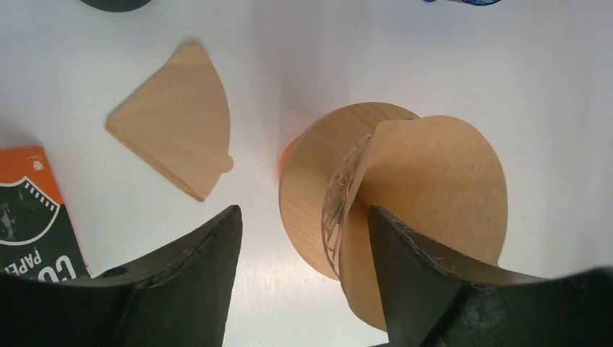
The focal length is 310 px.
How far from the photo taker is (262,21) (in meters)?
0.30

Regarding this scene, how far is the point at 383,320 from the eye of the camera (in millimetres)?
146

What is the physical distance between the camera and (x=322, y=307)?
359 mm

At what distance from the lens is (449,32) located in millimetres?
349

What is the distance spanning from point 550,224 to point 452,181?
0.37 metres

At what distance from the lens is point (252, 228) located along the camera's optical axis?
13.00 inches

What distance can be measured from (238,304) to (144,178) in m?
0.17

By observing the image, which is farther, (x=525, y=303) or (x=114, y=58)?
(x=114, y=58)

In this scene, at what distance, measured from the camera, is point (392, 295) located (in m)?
0.11

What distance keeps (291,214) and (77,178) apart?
22.8 cm

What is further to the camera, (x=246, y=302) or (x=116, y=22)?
(x=246, y=302)

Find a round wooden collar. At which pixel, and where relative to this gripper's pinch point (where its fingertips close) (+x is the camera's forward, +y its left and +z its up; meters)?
(319,173), offset (0.042, -0.008, 0.018)

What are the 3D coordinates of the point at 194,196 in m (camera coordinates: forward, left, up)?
(0.311, 0.114, -0.022)

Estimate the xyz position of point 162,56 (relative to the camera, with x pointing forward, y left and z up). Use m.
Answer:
(0.290, 0.137, 0.111)

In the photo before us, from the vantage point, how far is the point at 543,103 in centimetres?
38.9

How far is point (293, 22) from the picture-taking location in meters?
0.31

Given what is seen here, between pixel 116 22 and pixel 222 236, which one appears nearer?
pixel 222 236

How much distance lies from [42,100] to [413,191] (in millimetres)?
321
